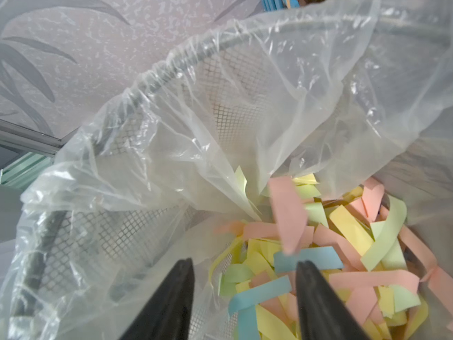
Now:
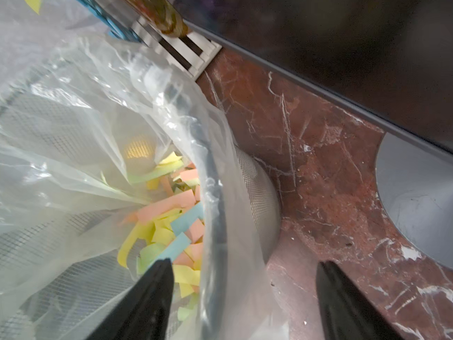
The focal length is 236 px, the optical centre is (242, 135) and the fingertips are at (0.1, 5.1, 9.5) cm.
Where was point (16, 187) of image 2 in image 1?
[161, 157]
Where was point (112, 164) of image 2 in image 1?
[255, 163]
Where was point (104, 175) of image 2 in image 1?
[245, 177]
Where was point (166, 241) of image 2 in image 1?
[257, 270]
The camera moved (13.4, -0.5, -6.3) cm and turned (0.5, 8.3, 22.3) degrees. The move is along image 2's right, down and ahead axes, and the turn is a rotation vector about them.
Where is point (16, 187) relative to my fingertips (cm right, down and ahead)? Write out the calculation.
Match in image 1: (161, 157)
Lens distortion: small
With the camera's turn undone = (161, 157) rotated by (-0.5, -8.3, -22.3) degrees = (137, 198)
Disparity in x = 137 - 16 = 121 px
Pixels from centre = 137 - 242 = -105 px
Depth = (focal length * move right - pixels from centre * move ahead) / disparity = (236 * 13.4 - (-105) * (-6.3)) / 121 = (3162.4 - 661.5) / 121 = 2500.9 / 121 = 20.7 cm
Right of the camera: about -19.9 cm
Down from the camera: about 4.3 cm
Offset = (right, down, depth) - fingertips = (-19.9, 4.3, 20.7) - (0.1, 5.1, 9.5) = (-20.0, -0.8, 11.2) cm
Between the fingers? no
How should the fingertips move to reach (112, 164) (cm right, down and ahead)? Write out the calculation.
Match in image 1: (255, 163)
Lens distortion: small
With the camera's turn undone = (255, 163) rotated by (-0.5, -8.3, -22.3) degrees = (232, 165)
Disparity in x = 232 - 112 = 120 px
Pixels from centre = 232 - 242 = -10 px
Depth = (focal length * move right - pixels from centre * move ahead) / disparity = (236 * 13.4 - (-10) * (-6.3)) / 120 = (3162.4 - 63) / 120 = 3099.4 / 120 = 25.8 cm
Right of the camera: about -14.2 cm
Down from the camera: about 3.0 cm
Offset = (right, down, depth) - fingertips = (-14.2, 3.0, 25.8) - (0.1, 5.1, 9.5) = (-14.3, -2.1, 16.3) cm
Between the fingers? no
